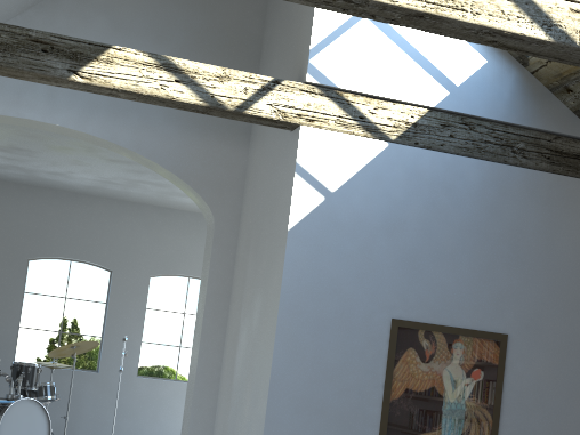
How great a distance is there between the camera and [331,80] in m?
5.79

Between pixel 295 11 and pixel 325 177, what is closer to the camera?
pixel 325 177

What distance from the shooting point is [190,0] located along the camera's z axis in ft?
22.8

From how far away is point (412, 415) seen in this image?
18.7 ft

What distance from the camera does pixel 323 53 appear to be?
5.79 meters

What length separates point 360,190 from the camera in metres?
5.77

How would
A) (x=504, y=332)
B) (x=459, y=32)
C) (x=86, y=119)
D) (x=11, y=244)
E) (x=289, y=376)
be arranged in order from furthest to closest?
(x=11, y=244) > (x=86, y=119) > (x=504, y=332) > (x=289, y=376) > (x=459, y=32)

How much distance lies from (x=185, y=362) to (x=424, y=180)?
6656 mm

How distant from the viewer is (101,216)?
11.7 m

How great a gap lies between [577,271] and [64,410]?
705 cm

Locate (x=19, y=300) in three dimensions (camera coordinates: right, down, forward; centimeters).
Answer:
(-303, 94, 1139)

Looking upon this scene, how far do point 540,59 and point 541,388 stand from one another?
194cm

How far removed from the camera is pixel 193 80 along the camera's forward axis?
5.58 m

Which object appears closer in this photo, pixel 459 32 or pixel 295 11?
pixel 459 32

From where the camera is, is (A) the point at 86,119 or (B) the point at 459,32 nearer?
(B) the point at 459,32

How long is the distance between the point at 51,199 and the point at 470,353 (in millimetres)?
6960

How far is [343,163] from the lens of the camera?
5754 millimetres

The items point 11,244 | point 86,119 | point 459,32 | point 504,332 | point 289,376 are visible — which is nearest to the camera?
point 459,32

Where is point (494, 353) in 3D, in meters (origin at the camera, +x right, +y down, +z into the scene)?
(1.20, 0.80, 5.88)

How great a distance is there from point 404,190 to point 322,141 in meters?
0.56

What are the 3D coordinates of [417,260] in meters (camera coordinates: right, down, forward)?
(0.73, 0.25, 5.81)

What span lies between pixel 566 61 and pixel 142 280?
827cm

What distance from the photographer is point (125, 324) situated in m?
11.7
